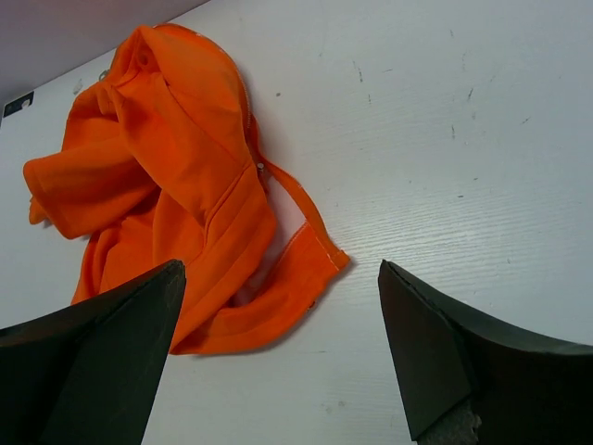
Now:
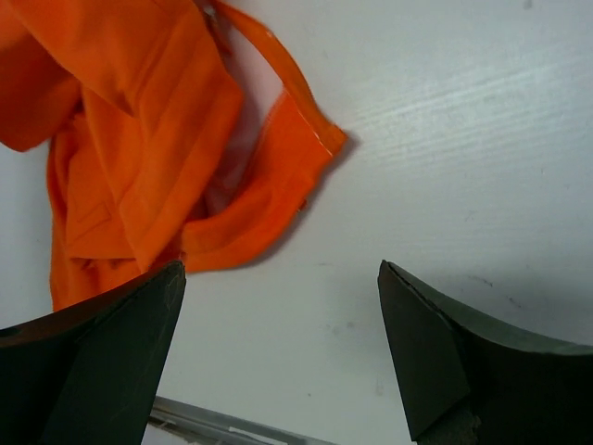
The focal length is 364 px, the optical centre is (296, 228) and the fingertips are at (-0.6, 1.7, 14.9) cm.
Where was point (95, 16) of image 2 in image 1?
[198, 164]
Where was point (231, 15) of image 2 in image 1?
[273, 170]
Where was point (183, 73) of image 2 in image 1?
[244, 204]
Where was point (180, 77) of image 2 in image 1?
[241, 206]
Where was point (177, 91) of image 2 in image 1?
[238, 215]
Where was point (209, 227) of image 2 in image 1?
[237, 314]
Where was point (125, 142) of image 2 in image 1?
[180, 243]
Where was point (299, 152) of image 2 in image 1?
[314, 266]
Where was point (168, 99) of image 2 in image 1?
[232, 219]
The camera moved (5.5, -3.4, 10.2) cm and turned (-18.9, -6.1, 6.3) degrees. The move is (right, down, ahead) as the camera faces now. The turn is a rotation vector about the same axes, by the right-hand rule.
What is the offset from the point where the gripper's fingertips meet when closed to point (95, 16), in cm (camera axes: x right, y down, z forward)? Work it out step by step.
In image 1: (198, 164)
Lens distortion: small
Corrected for the turn = (198, 164) rotated by (18.9, 6.1, -6.3) degrees = (216, 42)
Disparity in x = 216 − 95 = 121 px
Pixels from centre = 216 − 296 = -80 px
Depth = (focal length × move right − pixels from centre × move ahead) ÷ disparity = (364 × 5.5 − (-80) × 10.2) ÷ 121 = (2002 − (-816)) ÷ 121 = 2818 ÷ 121 = 23.3 cm
Right of the camera ≈ -13.1 cm
Down from the camera ≈ -13.8 cm
From the fingertips = (right, down, depth) − fingertips = (-13.1, -13.8, 23.3) − (-0.6, 1.7, 14.9) = (-12.5, -15.5, 8.4) cm
Between the fingers? no
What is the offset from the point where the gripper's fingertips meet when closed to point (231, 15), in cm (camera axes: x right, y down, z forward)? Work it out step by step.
In image 1: (273, 170)
Lens distortion: small
Corrected for the turn = (273, 170) rotated by (18.9, 6.1, -6.3) degrees = (298, 36)
Disparity in x = 298 − 231 = 67 px
Pixels from centre = 298 − 296 = 2 px
Depth = (focal length × move right − pixels from centre × move ahead) ÷ disparity = (364 × 5.5 − 2 × 10.2) ÷ 67 = (2002 − 20.4) ÷ 67 = 1981.6 ÷ 67 = 29.6 cm
Right of the camera ≈ -5.4 cm
Down from the camera ≈ -17.5 cm
From the fingertips = (right, down, depth) − fingertips = (-5.4, -17.5, 29.6) − (-0.6, 1.7, 14.9) = (-4.8, -19.2, 14.7) cm
Between the fingers? no
